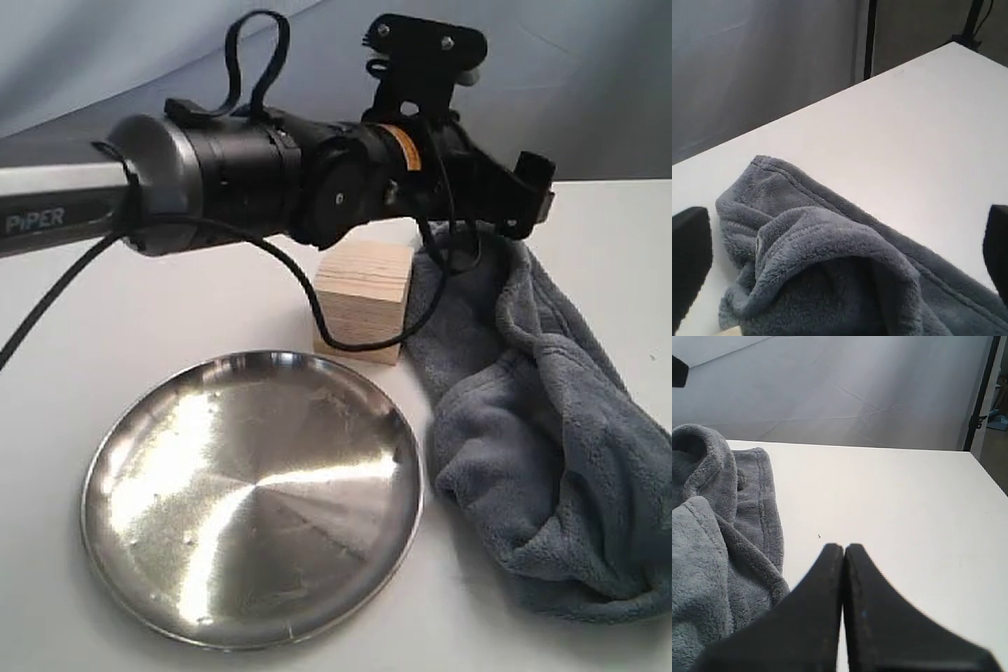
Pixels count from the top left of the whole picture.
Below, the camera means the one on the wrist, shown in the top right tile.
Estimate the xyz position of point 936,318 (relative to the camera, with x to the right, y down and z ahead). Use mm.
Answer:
(74, 114, 269)

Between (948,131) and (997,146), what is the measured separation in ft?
0.191

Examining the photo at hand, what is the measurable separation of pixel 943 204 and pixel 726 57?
24.64 inches

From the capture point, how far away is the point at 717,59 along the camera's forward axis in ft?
2.508

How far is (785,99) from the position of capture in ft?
3.158

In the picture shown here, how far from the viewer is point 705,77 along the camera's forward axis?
2.533 ft

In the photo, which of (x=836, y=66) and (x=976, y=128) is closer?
(x=976, y=128)

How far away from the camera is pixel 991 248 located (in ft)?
0.326

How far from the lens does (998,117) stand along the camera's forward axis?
1.472ft

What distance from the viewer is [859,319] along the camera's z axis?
240 mm

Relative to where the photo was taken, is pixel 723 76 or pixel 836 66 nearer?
pixel 723 76

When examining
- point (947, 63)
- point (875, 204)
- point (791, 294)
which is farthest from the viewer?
point (947, 63)

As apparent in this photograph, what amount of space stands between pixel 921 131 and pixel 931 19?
2.216 meters

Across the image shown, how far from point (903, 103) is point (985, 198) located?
173 millimetres

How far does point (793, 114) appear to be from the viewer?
444mm

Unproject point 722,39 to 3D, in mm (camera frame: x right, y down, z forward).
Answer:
(-255, -279, 743)

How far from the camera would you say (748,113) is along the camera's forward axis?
2.972 feet
